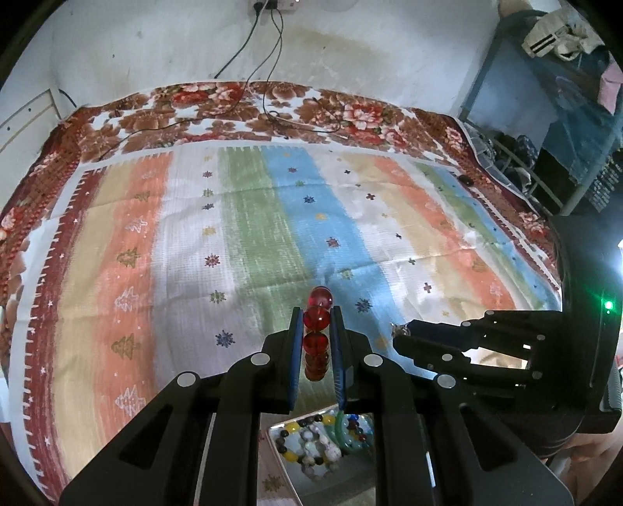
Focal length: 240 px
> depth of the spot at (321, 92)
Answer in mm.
792 millimetres.
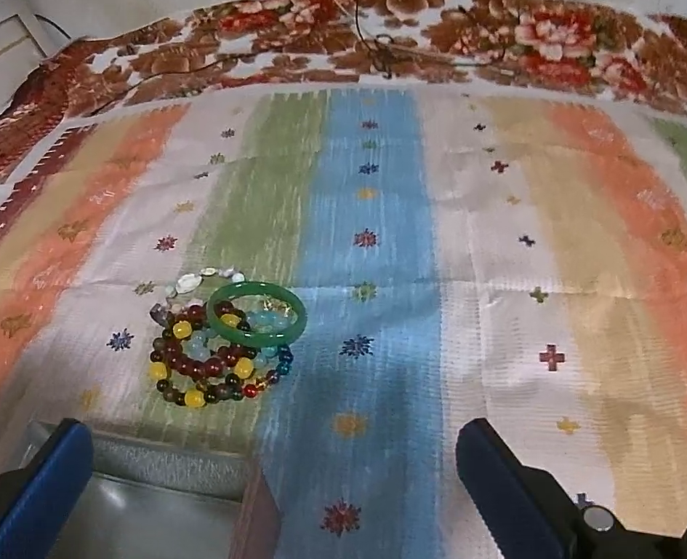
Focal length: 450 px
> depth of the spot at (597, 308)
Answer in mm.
317 millimetres.
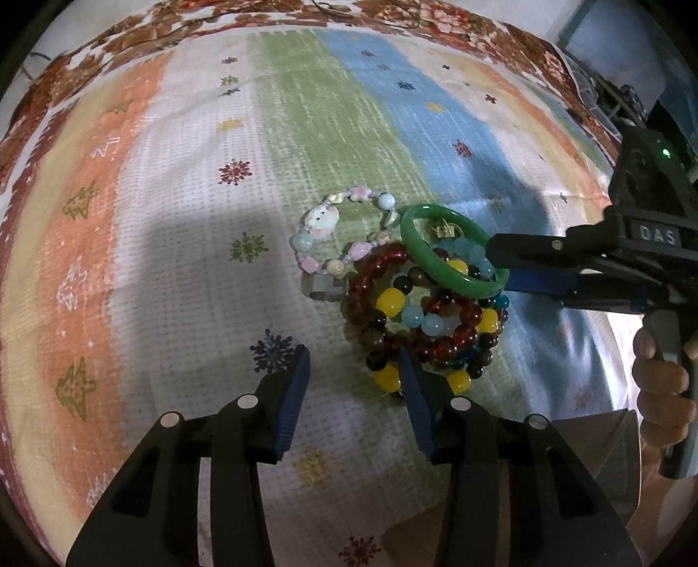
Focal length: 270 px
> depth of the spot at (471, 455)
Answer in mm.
52 millimetres.
